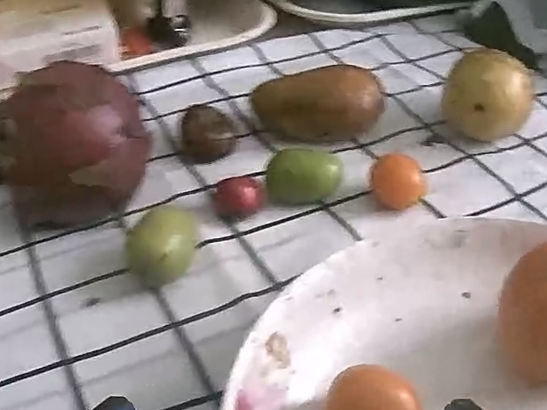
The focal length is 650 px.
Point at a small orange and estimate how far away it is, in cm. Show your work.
Location: (397, 181)
Edge pixels: (397, 152), (397, 212)
Apparent size = 212 − 152 = 60 px
Actual size ≈ 2.9 cm
Distance from the camera = focal length × actual size ÷ apparent size = 650 × 2.9 ÷ 60 = 31.4 cm
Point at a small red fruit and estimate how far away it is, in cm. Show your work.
Location: (239, 197)
Edge pixels: (212, 206), (266, 190)
Apparent size = √((266 − 212)² + (206 − 190)²) = 56 px
Actual size ≈ 2.6 cm
Distance from the camera = focal length × actual size ÷ apparent size = 650 × 2.6 ÷ 56 = 30.2 cm
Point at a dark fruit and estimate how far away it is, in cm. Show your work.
Location: (206, 131)
Edge pixels: (178, 134), (239, 134)
Apparent size = 239 − 178 = 61 px
Actual size ≈ 3.3 cm
Distance from the camera = focal length × actual size ÷ apparent size = 650 × 3.3 ÷ 61 = 35.2 cm
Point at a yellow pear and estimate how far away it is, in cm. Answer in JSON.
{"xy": [486, 94], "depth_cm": 33.1}
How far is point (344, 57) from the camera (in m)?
0.445
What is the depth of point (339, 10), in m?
0.484
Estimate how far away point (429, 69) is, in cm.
43.0
